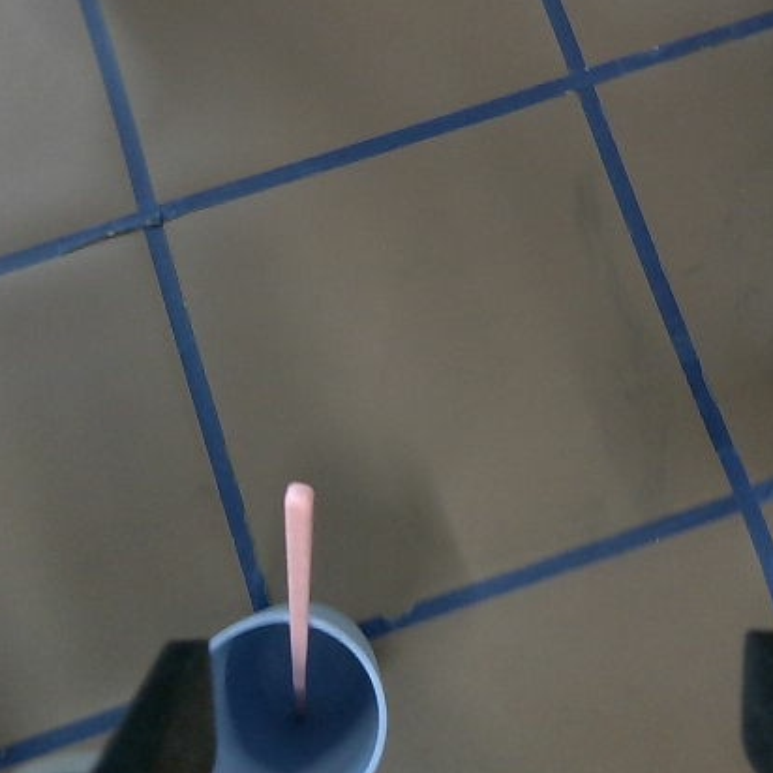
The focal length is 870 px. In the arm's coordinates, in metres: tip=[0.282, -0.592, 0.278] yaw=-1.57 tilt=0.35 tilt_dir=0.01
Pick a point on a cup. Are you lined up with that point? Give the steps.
Cup: pixel (272, 747)
Spot straight below the gripper: (438, 591)
Error right in the image ≈ -0.075 m
Error up in the image ≈ -0.064 m
Image right, in the arm's axes = (cos(yaw), sin(yaw)) = (cos(-1.57), sin(-1.57)) = (0.001, -1.000)
Image up, in the arm's axes = (-sin(yaw), cos(yaw)) = (1.000, 0.001)
Move = error right × image right + error up × image up = -0.075 × (0.001, -1.000) + (-0.064) × (1.000, 0.001) = (-0.064, 0.075) m
New position = tip + move = (0.282, -0.592) + (-0.064, 0.075) = (0.218, -0.517) m
Distance to move = √((-0.064)² + 0.075²) = 0.099 m
Lined up (within 0.02 m)? 0.099 ≥ 0.02, so no
